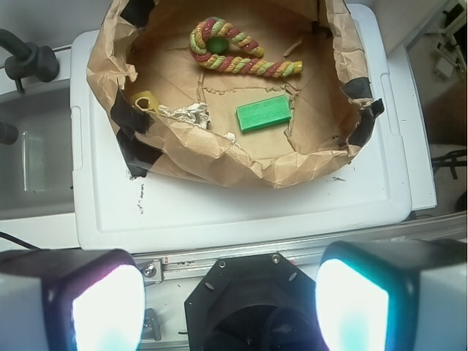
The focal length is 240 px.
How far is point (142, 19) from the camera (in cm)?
21.8
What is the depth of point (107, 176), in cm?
29.8
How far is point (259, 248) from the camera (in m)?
0.285
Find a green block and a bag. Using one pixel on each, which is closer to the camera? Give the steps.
Green block: pixel (262, 112), depth ≈ 28.5 cm
Bag: pixel (240, 164), depth ≈ 17.7 cm
Comparison: 17.7 < 28.5
Answer: bag
